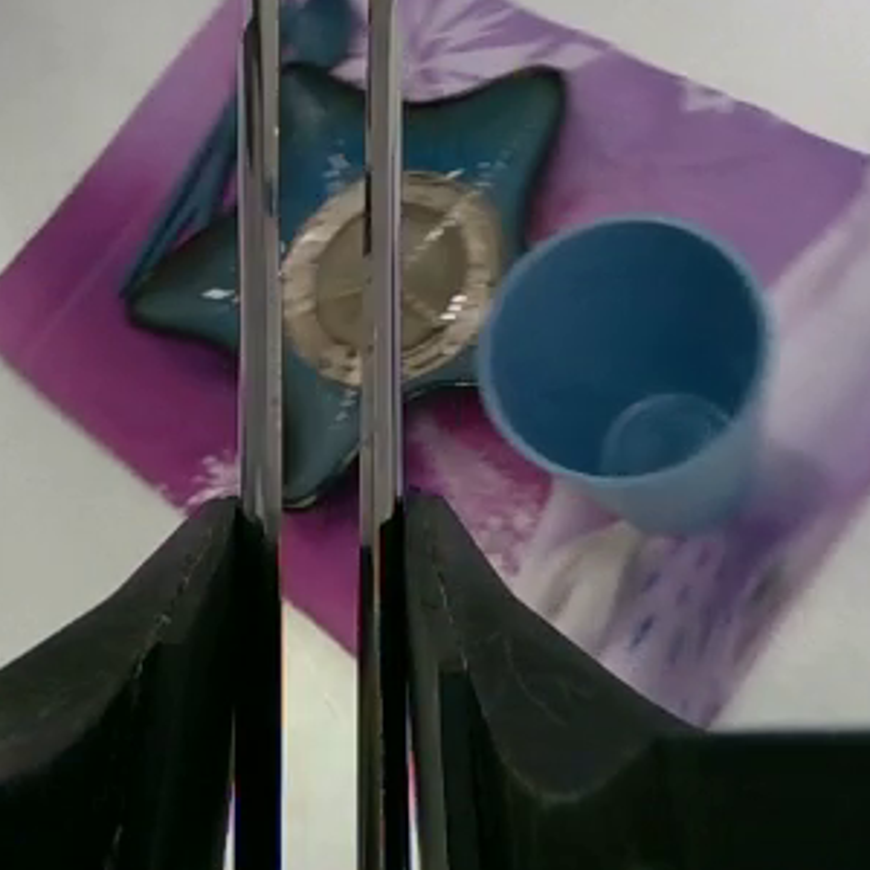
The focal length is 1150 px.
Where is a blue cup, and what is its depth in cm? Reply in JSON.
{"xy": [624, 343], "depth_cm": 42.1}
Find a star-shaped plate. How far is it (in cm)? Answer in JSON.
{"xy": [474, 152], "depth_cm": 50.5}
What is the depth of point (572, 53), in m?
0.52
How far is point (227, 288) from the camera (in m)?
0.52
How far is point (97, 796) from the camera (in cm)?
6.8
